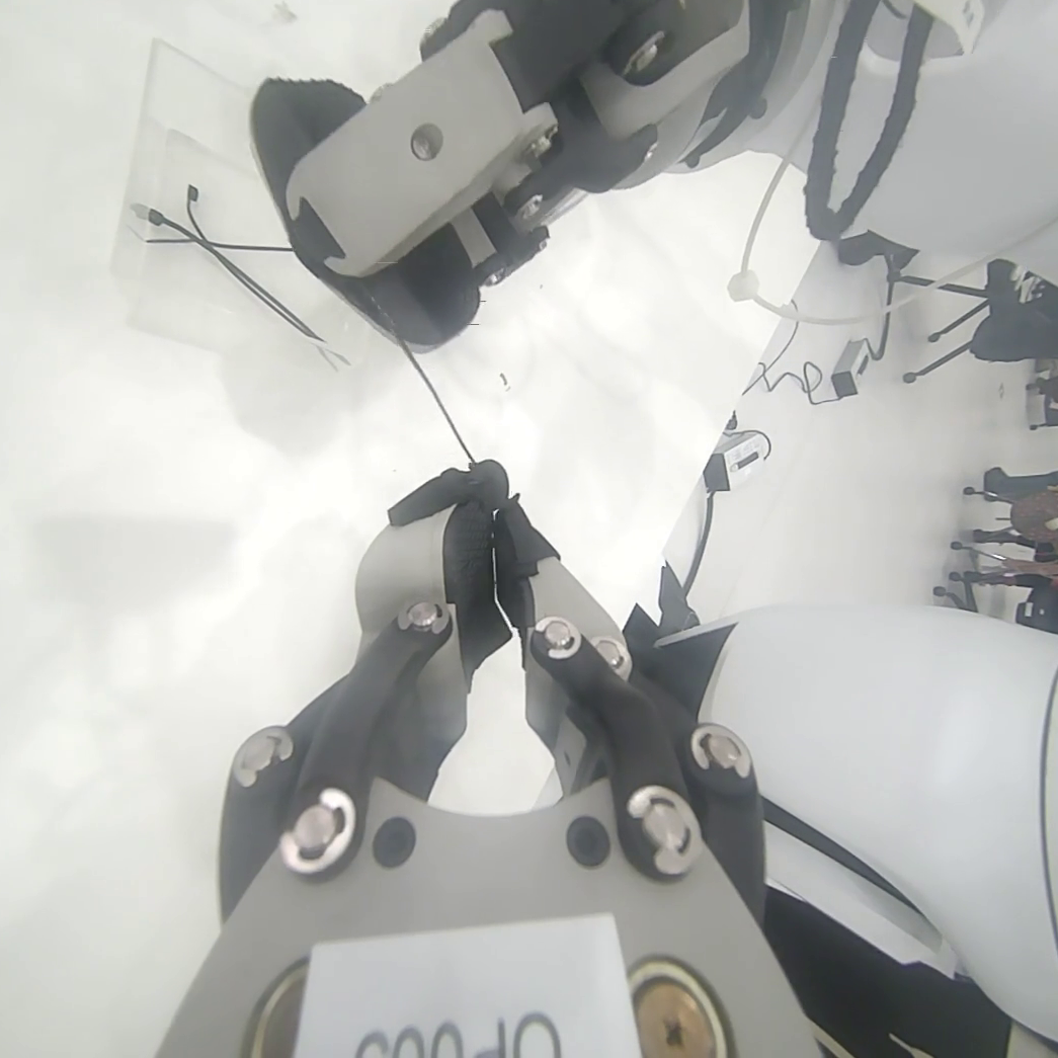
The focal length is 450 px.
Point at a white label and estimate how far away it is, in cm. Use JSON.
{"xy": [543, 989], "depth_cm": 4.8}
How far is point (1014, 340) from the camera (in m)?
2.174
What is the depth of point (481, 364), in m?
0.295
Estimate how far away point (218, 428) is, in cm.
21.7
